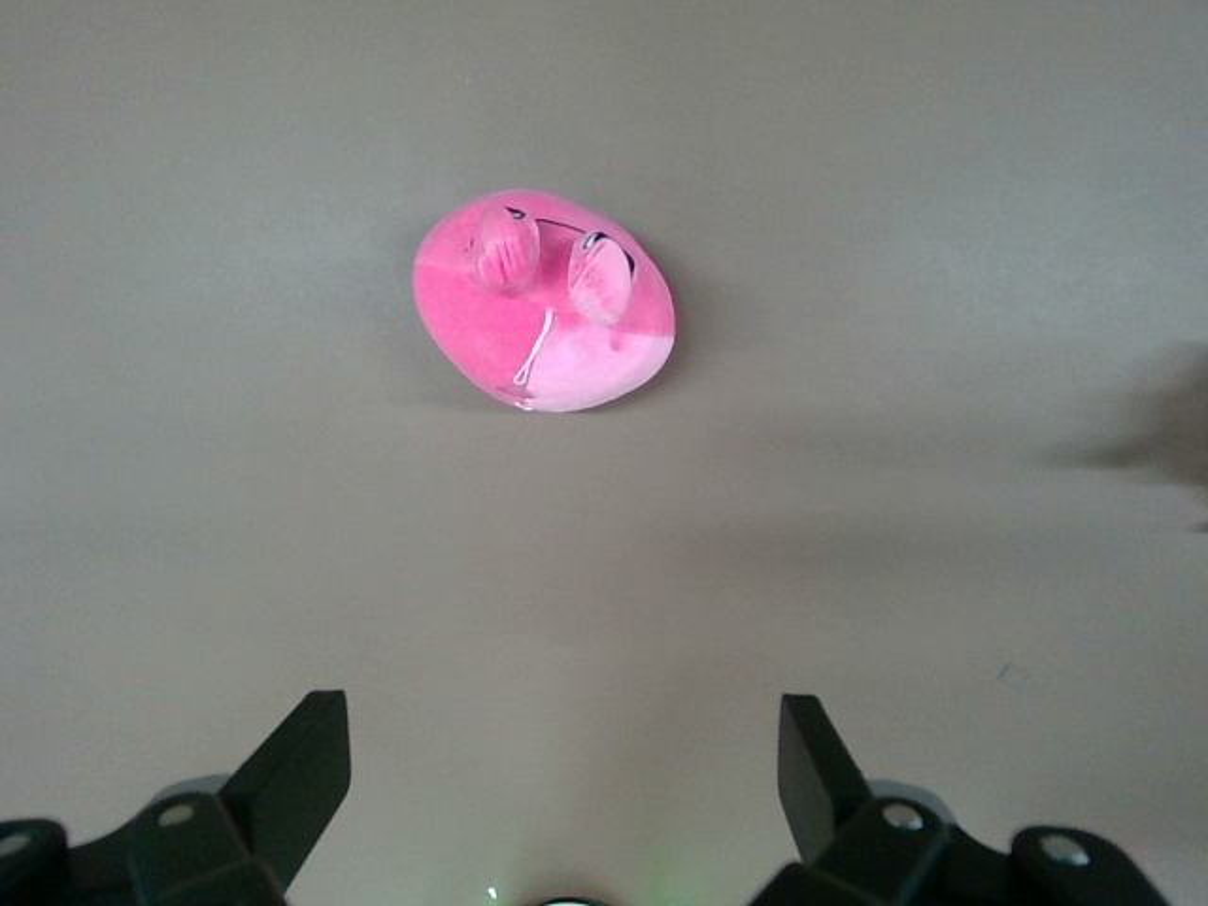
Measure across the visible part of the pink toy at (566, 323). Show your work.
Actual size ~ 16.9 cm
Endpoints: (455, 212), (632, 390)
Apparent size = sqrt((632 - 455)**2 + (390 - 212)**2) = 251 px
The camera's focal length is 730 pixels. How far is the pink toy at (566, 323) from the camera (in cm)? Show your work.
Distance from the camera = focal length * actual size / apparent size = 730 * 16.9 / 251 = 49.2 cm
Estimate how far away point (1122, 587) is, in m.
0.631
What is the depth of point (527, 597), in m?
0.642
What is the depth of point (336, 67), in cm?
56.9
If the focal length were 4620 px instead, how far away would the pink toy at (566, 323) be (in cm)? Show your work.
Distance from the camera = focal length * actual size / apparent size = 4620 * 16.9 / 251 = 311.1 cm
